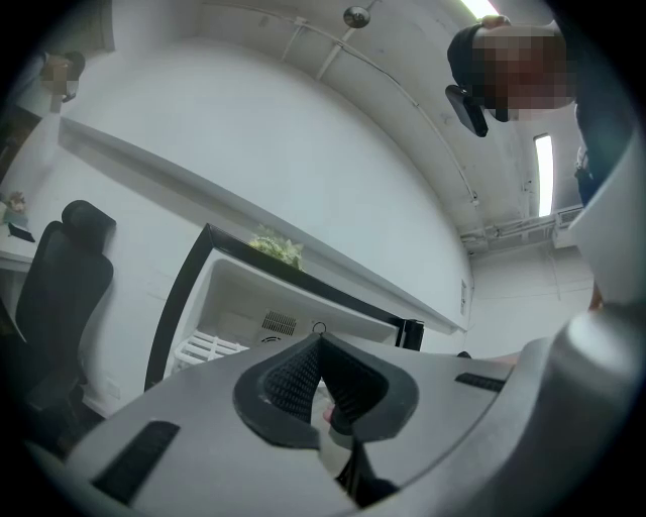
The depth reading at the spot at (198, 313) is 0.168 m.
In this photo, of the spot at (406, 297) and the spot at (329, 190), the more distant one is the spot at (406, 297).
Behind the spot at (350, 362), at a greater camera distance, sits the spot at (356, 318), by 0.184 m.
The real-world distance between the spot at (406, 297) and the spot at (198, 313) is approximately 1.224 m.
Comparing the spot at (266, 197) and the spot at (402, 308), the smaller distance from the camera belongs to the spot at (266, 197).
